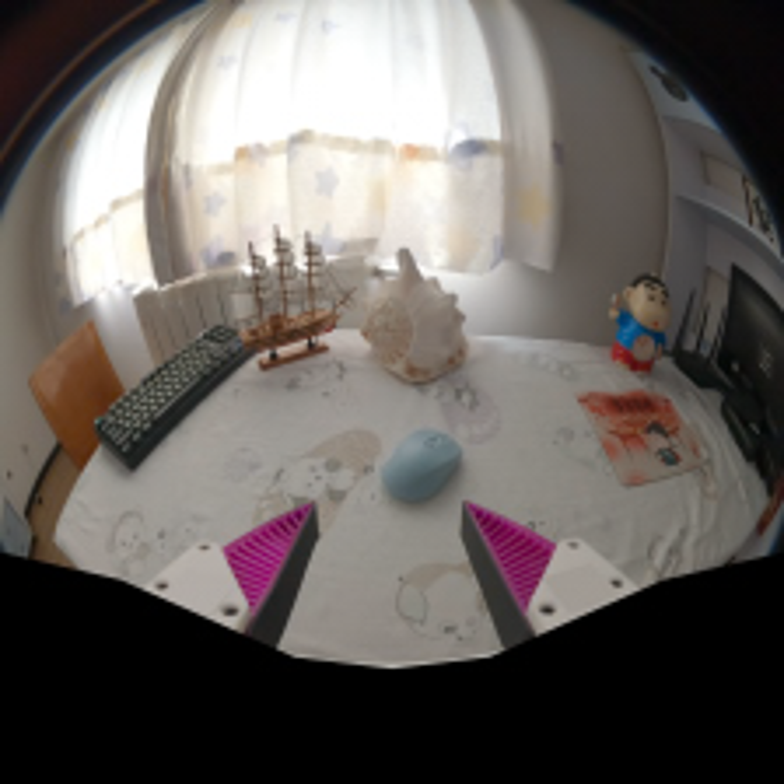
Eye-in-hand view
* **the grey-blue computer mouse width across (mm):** 62
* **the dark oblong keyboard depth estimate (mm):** 321
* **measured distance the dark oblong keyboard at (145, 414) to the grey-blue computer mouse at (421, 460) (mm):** 377
